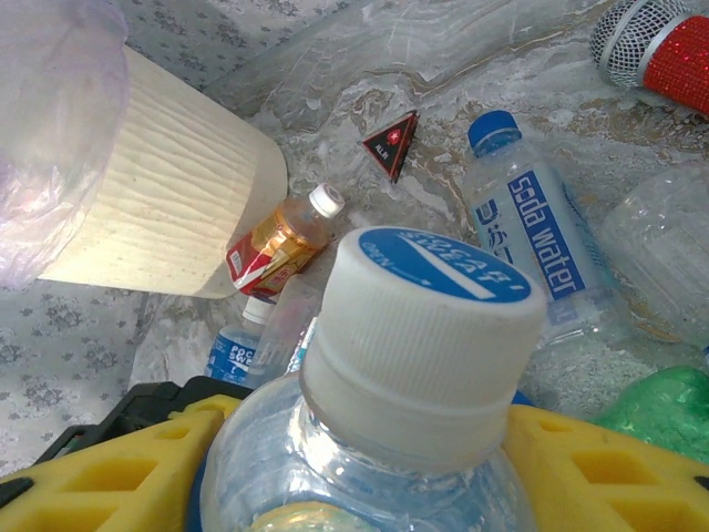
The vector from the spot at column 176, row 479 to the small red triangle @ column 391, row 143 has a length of 35.6 cm.
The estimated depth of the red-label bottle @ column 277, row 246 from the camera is 39.8 cm.
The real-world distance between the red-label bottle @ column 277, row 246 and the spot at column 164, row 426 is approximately 32.1 cm.
